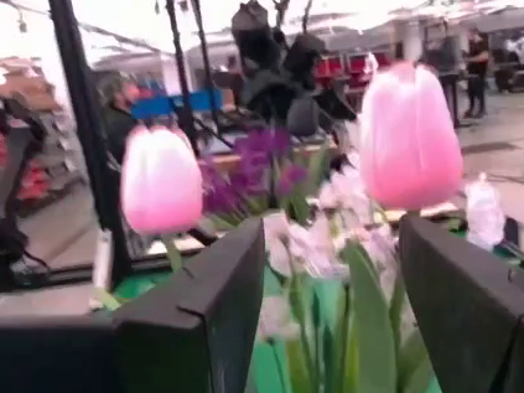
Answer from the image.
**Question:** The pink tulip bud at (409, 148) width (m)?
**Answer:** 0.030

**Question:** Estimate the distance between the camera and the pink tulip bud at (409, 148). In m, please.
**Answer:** 0.125

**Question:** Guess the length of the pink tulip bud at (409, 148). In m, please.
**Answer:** 0.046

